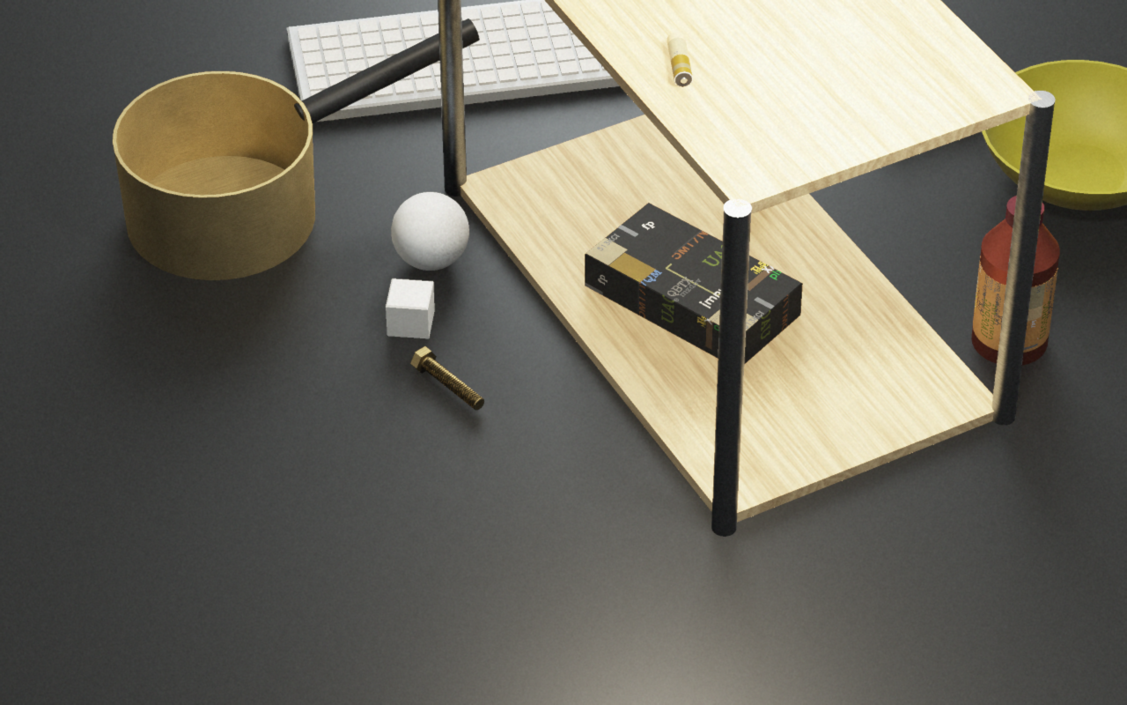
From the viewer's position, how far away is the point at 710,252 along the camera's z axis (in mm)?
2759

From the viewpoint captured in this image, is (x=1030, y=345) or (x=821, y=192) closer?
(x=1030, y=345)

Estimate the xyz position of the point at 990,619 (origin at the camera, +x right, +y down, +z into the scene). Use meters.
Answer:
(0.328, 0.205, 2.519)

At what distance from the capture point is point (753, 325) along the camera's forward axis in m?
2.694

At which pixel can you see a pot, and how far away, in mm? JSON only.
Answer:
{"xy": [231, 155], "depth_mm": 2924}

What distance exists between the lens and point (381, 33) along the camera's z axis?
3.038 meters

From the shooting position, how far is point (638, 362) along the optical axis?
271.6cm

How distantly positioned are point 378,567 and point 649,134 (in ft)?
1.851

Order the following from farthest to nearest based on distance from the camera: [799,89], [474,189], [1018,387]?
[474,189]
[1018,387]
[799,89]

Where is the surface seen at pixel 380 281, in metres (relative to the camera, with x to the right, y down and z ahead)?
(-0.156, -0.061, 2.807)

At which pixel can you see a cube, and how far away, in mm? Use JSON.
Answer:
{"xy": [409, 308], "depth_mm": 2731}

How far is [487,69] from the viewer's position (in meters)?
2.994

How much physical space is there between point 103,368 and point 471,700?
0.480 m

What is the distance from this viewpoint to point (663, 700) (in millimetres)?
2461

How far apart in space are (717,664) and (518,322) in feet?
1.357

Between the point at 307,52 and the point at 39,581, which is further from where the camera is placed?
the point at 307,52

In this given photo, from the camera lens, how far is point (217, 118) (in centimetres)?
289.6

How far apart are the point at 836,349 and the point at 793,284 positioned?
65 millimetres

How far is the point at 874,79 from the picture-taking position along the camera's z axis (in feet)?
8.119
